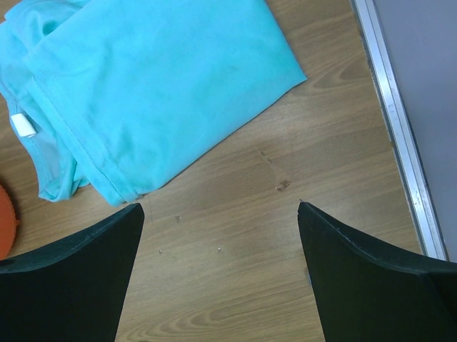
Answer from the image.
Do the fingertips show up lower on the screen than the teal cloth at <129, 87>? Yes.
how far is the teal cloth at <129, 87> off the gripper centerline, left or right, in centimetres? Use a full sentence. For the fingers to line up with the teal cloth at <129, 87>, the hand should shift 10.0 cm to the left.
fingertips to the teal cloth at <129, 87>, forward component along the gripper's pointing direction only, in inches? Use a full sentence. Counting only the direction the gripper points, the teal cloth at <129, 87> is ahead of the jaw tips by 7.1 in.
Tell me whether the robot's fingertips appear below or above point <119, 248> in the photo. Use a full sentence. In the photo, the robot's fingertips are above point <119, 248>.
